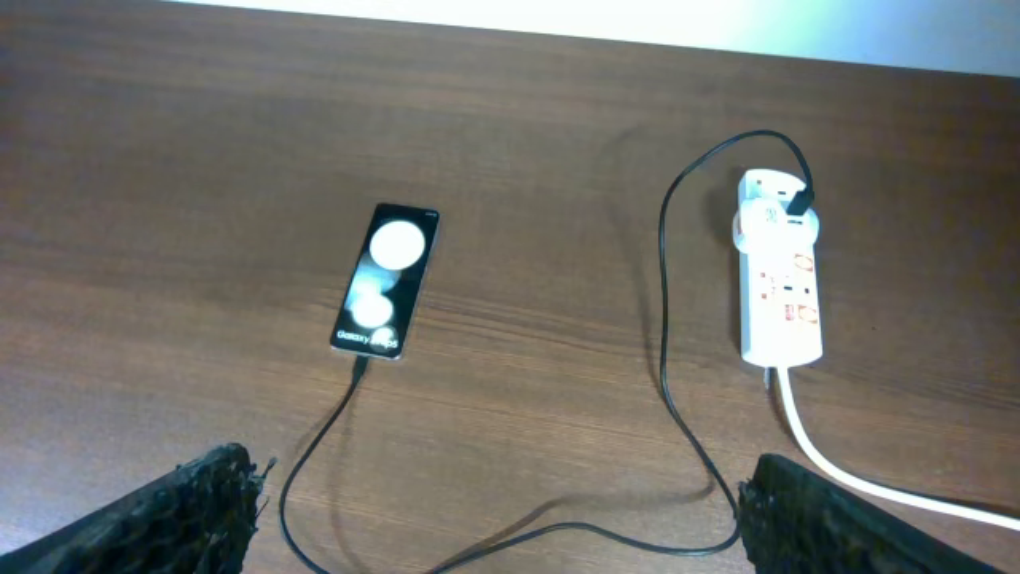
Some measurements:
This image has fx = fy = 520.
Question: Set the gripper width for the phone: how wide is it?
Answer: The estimated width of the phone is 7.1 centimeters.

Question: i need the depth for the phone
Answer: From where the picture was taken, the phone is about 50.8 centimeters away.

